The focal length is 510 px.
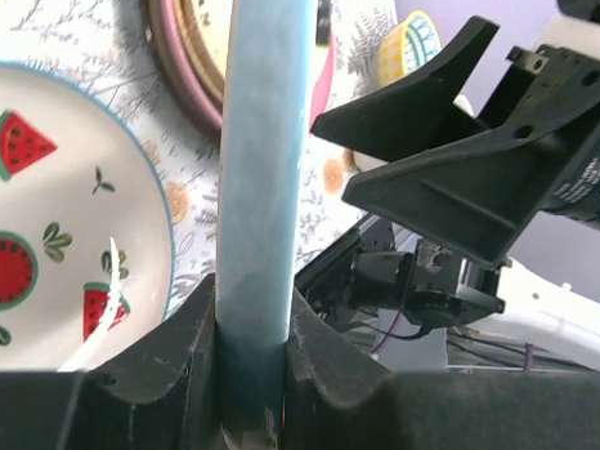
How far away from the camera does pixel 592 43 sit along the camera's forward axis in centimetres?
26.1

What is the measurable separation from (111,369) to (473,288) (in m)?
0.436

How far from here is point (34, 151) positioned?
0.865ft

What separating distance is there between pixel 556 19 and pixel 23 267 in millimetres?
323

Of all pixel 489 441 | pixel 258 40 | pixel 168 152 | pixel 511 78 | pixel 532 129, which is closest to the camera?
pixel 489 441

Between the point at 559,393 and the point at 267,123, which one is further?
the point at 267,123

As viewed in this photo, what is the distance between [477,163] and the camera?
0.234m

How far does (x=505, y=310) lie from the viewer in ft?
1.527

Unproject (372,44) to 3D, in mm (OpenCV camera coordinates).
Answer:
(86, -216, 613)

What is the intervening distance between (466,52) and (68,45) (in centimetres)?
23.6

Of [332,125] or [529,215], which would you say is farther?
[332,125]

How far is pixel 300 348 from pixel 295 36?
0.181 feet

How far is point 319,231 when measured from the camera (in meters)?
0.517

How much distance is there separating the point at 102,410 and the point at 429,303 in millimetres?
463

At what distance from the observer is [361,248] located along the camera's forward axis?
572mm

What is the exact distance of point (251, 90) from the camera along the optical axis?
0.090 metres

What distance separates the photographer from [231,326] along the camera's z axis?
99 mm

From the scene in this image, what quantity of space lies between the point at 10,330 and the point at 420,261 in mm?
363

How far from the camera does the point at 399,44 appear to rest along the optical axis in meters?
0.557

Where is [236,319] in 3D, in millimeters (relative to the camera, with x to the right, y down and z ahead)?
(-13, 18, 98)

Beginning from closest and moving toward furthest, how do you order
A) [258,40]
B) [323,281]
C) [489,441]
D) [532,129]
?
[489,441] < [258,40] < [532,129] < [323,281]

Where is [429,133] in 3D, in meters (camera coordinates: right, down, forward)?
(0.081, -0.058, 0.328)

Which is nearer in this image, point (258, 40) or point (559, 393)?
point (559, 393)
